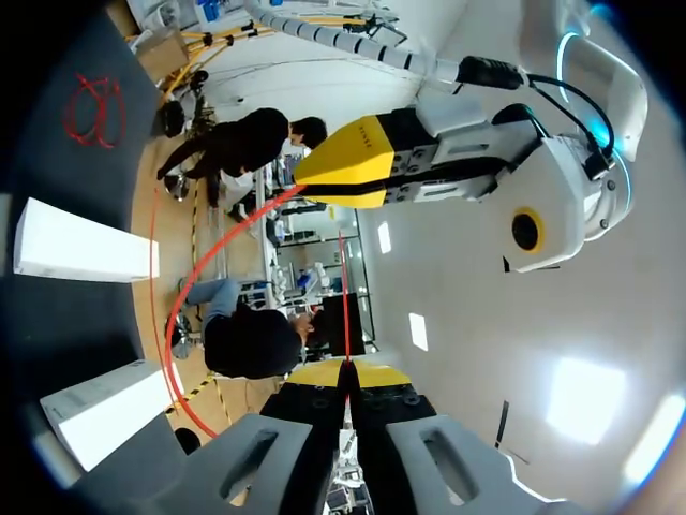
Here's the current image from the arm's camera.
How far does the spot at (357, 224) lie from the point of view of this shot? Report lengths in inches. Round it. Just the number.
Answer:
231
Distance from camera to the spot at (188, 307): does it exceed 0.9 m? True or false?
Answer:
true
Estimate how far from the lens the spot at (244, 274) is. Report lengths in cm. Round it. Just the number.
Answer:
317
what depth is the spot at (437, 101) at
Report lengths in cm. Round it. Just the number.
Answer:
8
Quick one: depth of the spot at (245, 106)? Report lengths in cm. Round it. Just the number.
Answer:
207
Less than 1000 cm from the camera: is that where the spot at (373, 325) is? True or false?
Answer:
true
